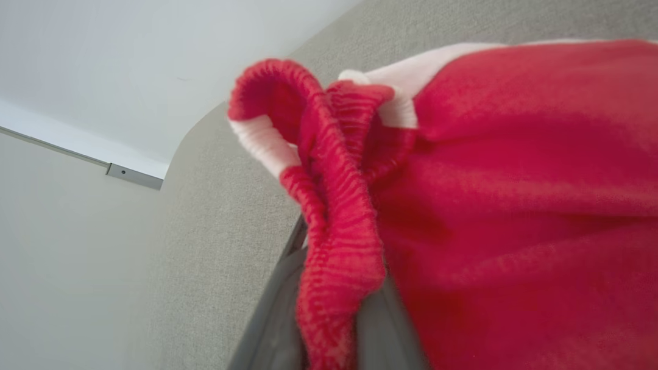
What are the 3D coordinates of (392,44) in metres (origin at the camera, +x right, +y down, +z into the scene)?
(0.053, -0.115, 0.249)

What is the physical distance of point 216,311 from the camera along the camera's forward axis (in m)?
0.282

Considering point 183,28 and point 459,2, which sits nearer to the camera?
point 459,2

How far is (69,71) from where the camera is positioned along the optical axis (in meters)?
0.702

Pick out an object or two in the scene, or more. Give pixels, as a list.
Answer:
- ribbed waistband (333, 252)

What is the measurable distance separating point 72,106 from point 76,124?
101 mm

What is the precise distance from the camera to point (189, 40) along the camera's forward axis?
0.588m

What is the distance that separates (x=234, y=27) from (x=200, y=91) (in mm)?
212

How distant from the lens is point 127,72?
26.99 inches

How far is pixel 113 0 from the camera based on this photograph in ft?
1.754

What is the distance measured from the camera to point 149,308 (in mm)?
435

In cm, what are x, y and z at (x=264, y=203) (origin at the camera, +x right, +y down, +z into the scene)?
(-6.2, 1.8, 29.0)

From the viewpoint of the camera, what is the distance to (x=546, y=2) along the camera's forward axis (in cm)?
15.9

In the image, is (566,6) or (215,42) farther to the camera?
(215,42)

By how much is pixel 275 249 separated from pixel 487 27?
0.216 metres

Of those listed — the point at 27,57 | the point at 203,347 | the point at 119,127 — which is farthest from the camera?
the point at 119,127

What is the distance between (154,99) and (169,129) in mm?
121

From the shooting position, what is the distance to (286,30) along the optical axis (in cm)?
54.0
